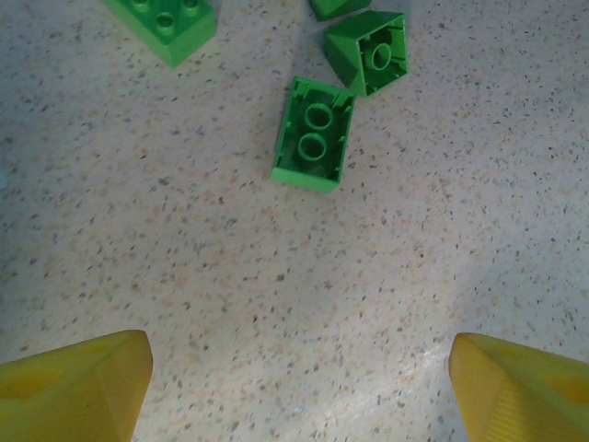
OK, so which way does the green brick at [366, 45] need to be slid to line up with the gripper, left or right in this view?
left

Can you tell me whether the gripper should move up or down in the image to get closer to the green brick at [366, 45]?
up

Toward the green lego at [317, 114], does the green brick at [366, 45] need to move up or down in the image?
down

